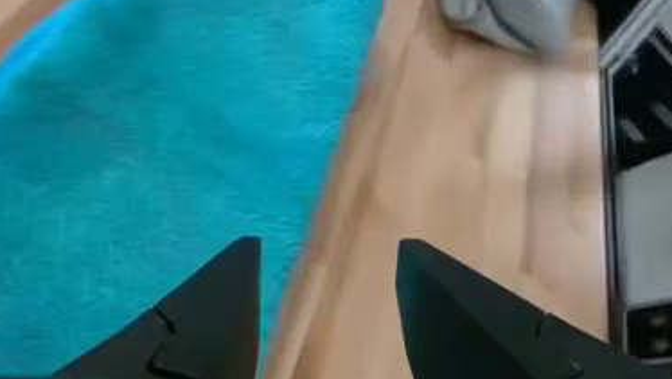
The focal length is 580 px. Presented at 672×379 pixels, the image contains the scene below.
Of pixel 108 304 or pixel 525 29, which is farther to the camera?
pixel 525 29

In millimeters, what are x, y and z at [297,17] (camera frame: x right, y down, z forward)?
(-22, -98, 326)

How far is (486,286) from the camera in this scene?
0.281 ft

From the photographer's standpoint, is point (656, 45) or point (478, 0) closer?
point (478, 0)

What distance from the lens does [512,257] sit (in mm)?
388

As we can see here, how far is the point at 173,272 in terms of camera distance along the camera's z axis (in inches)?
8.87

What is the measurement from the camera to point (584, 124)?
0.54 m

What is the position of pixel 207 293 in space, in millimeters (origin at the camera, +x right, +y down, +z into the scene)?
(-18, 14, 79)

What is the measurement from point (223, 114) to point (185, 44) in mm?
38

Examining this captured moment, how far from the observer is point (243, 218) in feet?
0.84

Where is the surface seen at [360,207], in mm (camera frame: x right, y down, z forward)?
(12, 9, 318)

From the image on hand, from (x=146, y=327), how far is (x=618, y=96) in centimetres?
79.5

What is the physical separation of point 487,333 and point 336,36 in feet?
0.95

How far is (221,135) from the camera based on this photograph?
0.27 meters

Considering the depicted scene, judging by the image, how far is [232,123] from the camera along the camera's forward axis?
272mm

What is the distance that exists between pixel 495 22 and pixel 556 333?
0.45 m

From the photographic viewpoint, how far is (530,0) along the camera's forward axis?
494 millimetres

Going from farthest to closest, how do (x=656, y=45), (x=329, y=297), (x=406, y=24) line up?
(x=656, y=45), (x=406, y=24), (x=329, y=297)

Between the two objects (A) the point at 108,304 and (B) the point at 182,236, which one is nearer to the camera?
(A) the point at 108,304

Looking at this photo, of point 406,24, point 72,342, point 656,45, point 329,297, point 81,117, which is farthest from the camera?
point 656,45

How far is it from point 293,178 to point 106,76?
98 mm

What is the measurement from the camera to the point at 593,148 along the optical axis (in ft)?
1.74

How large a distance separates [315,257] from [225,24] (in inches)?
4.97
